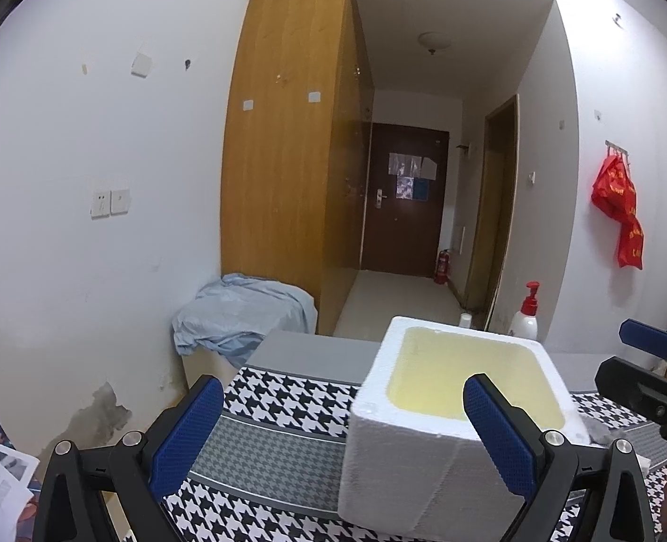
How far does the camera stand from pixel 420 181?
364.4cm

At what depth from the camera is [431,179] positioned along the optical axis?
360.9 centimetres

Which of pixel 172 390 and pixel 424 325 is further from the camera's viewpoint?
pixel 172 390

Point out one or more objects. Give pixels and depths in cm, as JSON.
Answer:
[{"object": "foam box", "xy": [435, 473], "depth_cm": 15.3}]

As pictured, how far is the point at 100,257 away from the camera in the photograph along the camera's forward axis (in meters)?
0.743

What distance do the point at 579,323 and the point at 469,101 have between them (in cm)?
305.3

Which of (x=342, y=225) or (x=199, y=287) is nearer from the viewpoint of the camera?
(x=199, y=287)

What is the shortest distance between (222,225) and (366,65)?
2.134 meters

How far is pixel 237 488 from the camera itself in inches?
9.28

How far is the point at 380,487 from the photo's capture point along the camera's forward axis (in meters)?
0.173

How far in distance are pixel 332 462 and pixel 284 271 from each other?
4.197ft

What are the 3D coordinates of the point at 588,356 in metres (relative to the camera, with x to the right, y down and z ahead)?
(0.656, 0.204, 0.506)

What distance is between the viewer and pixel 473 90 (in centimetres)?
275.6

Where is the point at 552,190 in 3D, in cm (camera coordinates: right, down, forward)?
(125.5, -49.6, 128.1)

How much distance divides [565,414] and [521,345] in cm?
12.0

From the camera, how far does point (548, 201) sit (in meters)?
1.330

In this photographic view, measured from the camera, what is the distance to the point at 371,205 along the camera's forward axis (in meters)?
3.841

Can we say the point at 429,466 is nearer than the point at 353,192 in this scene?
Yes
